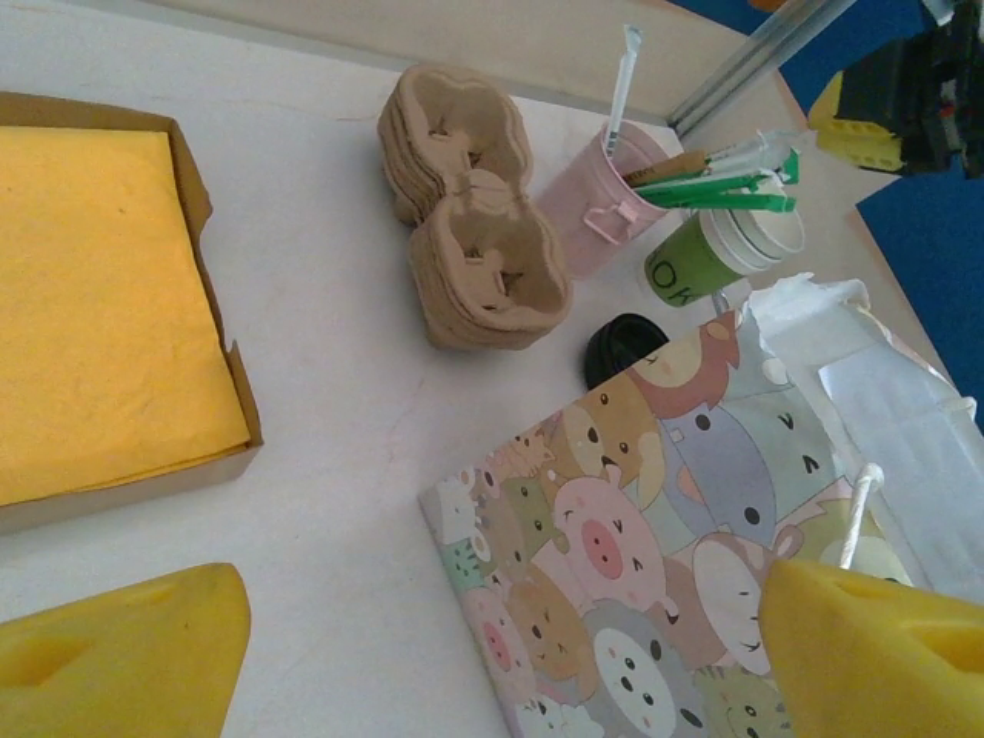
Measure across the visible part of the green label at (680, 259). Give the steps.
Physical size: about 6.5 cm
Edges: (666, 240), (704, 294)
Size in pixels = sqrt((704 - 666)^2 + (294 - 240)^2) = 66 px
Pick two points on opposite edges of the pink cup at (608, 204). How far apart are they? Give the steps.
Physical size: about 8.3 cm
Edges: (569, 166), (638, 234)
Size in pixels = sqrt((638 - 569)^2 + (234 - 166)^2) = 97 px
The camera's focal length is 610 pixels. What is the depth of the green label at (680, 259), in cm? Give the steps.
Distance = focal length * physical size / size in pixels = 610 * 6.5 / 66 = 60.1 cm
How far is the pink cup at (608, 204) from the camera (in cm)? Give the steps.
Distance = focal length * physical size / size in pixels = 610 * 8.3 / 97 = 52.2 cm
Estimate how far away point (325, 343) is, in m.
0.409
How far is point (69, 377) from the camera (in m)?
0.299
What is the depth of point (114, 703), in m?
0.064
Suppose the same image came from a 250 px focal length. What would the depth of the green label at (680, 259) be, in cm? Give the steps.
Distance = focal length * physical size / size in pixels = 250 * 6.5 / 66 = 24.6 cm
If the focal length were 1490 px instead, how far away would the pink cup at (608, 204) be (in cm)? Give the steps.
Distance = focal length * physical size / size in pixels = 1490 * 8.3 / 97 = 127.5 cm
